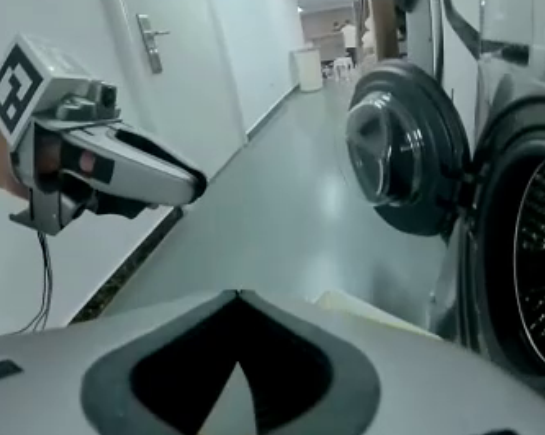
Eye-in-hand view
Query: For the surface at (292, 149) and the surface at (352, 179), whose distance to the camera is larger?
Result: The surface at (292, 149).
Query: For the surface at (167, 20) and the surface at (364, 89), whose distance to the camera is larger?
Result: The surface at (167, 20).
Query: For the surface at (156, 277) and the surface at (301, 97), whose distance to the camera is larger?
Result: The surface at (301, 97).
Query: Please tell me the depth of the surface at (221, 165) as seen from the camera.
Result: Roughly 1.86 meters.
